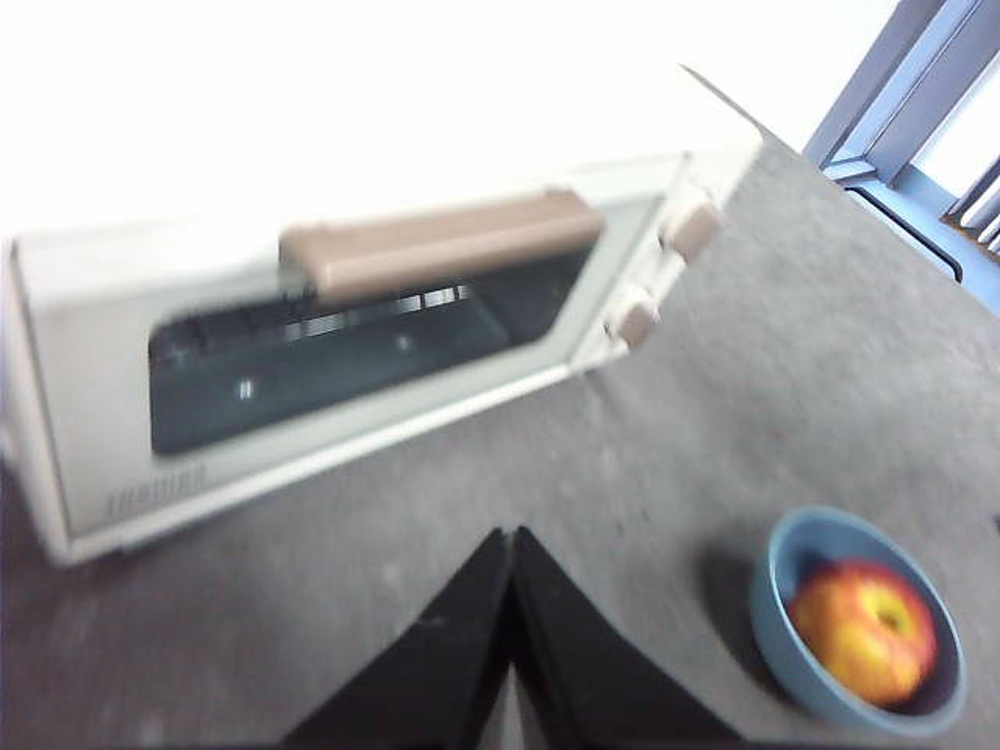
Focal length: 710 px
- With pixel x growing to the right, is the gripper's x-coordinate smaller or larger than the apple's in the camera image?
A. larger B. smaller
- B. smaller
- If this photo were printed as a transparency, would the apple appear on the left or right when viewed face-down?
A. left B. right
- A. left
